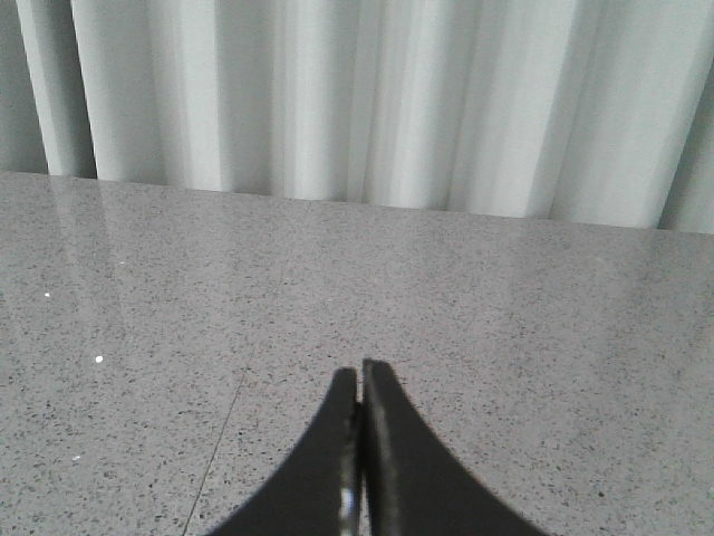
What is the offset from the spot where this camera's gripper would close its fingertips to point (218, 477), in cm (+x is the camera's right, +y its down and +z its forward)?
(-8.4, 10.0, 21.3)

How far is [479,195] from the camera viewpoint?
2.374 feet

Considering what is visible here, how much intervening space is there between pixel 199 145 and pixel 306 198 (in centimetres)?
14.7

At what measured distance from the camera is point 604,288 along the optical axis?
55.9cm

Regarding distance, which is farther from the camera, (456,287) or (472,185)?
(472,185)

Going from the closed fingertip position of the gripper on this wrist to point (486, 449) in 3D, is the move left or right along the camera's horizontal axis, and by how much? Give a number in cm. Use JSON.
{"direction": "right", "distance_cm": 8.5}

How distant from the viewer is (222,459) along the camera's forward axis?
1.120 ft

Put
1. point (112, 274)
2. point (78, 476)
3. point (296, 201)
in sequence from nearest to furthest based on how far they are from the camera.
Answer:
point (78, 476), point (112, 274), point (296, 201)

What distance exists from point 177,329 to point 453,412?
228 millimetres

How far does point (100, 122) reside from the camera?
680 mm

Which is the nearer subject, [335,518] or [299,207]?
[335,518]

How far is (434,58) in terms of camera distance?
2.048 ft

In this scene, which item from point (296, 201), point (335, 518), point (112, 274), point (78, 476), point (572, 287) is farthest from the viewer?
point (296, 201)

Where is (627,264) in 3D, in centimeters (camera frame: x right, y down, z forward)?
(30.2, 1.0, 61.0)

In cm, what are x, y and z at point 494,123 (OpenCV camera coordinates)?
(17.4, -16.2, 67.7)

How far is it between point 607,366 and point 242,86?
0.494 metres

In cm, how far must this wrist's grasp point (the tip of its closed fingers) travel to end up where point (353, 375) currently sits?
1.0

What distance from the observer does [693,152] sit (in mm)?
693

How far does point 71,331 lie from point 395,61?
17.48 inches

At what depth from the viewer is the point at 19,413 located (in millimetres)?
362

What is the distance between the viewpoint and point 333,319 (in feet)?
1.570

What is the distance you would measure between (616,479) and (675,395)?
0.114 m

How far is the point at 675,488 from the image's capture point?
34.8cm

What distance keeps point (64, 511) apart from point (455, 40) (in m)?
0.568

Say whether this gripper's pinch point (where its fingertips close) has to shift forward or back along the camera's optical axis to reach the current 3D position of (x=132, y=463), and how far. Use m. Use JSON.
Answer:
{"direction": "forward", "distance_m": 0.218}

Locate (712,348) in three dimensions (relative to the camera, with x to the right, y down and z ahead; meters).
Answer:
(0.312, 0.082, 0.482)

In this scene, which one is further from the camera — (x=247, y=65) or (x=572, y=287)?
(x=247, y=65)
